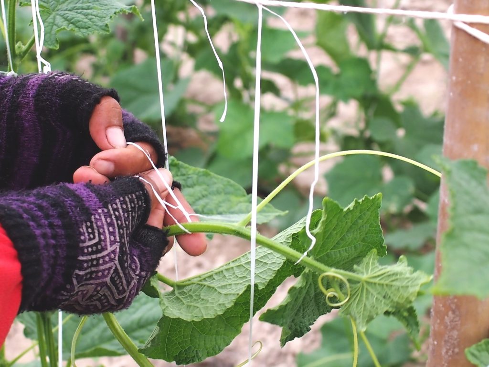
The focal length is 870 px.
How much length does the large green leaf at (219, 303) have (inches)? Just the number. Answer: 7.6
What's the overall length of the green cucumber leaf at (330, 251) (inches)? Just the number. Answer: 5.7
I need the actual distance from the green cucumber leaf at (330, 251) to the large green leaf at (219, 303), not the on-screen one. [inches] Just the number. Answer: 4.1
